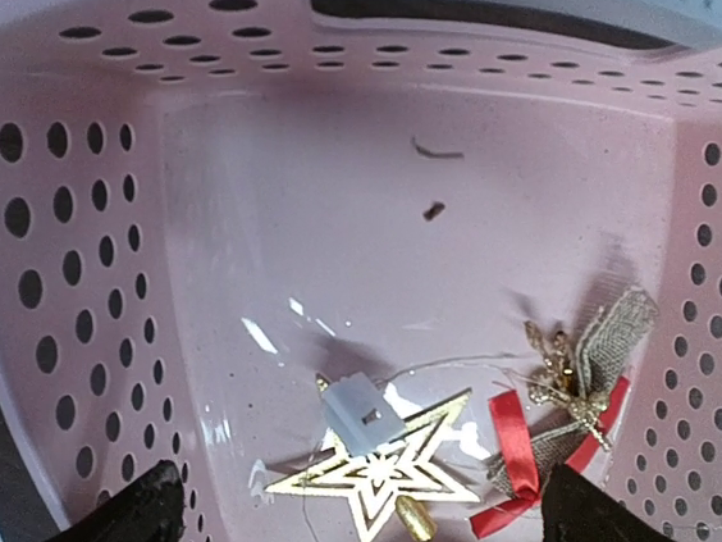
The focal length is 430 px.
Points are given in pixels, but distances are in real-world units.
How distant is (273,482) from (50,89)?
164mm

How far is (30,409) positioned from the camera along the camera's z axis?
0.224ft

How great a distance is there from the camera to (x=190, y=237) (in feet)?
0.446

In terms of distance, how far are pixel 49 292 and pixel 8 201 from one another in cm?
2.3

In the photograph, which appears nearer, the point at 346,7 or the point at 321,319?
the point at 346,7

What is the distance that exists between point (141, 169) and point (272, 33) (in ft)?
0.212

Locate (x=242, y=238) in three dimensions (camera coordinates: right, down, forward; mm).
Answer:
(-39, -11, 138)

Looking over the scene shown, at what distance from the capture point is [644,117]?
0.129 meters

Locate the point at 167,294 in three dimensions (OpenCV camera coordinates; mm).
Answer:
(-66, 8, 136)

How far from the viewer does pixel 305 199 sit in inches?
5.32

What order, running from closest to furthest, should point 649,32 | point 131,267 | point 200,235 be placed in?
point 649,32
point 131,267
point 200,235

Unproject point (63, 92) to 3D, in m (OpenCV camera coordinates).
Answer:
(-0.066, -0.040, 0.075)

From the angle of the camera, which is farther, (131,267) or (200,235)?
(200,235)

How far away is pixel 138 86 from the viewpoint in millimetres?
103

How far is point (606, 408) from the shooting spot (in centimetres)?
14.7

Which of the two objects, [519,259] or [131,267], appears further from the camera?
[519,259]

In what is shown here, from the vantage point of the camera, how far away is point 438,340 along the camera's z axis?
151 millimetres

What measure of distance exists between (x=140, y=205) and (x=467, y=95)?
10.7 cm

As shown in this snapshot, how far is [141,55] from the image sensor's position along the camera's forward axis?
0.258 ft

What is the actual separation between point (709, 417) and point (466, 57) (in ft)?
0.488

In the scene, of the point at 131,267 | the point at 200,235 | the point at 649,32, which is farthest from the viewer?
the point at 200,235

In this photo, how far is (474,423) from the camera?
163mm

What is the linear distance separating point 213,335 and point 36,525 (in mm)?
211
